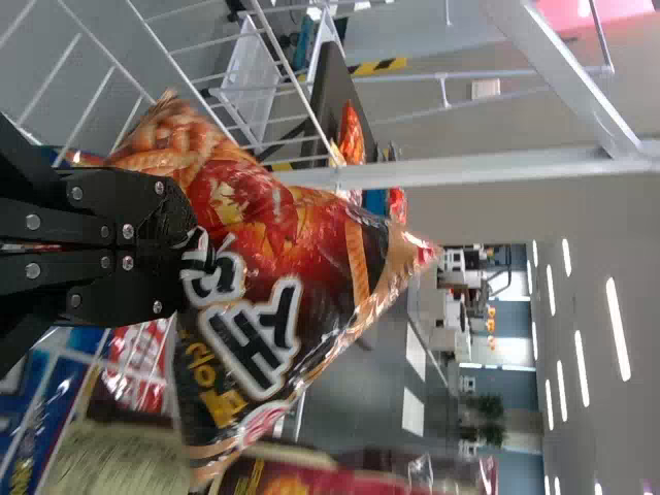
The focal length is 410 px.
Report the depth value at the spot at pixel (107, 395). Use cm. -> 24
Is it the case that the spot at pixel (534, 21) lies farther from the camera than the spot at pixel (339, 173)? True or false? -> False
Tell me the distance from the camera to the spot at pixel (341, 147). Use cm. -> 105
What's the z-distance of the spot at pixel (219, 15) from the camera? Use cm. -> 188
